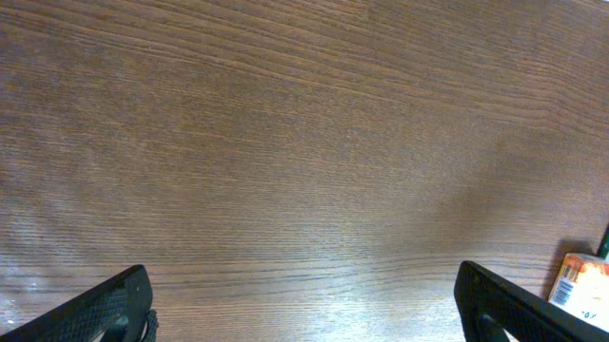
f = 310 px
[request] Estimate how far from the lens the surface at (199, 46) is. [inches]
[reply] roughly 7.6 inches
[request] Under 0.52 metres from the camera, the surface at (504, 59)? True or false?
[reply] true
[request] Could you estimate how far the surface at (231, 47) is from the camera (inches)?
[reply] roughly 7.8 inches
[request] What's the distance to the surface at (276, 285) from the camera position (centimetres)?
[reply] roughly 24.9 centimetres
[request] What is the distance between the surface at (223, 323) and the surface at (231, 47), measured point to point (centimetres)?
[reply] roughly 20.7 centimetres
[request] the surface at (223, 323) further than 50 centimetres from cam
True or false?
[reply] false
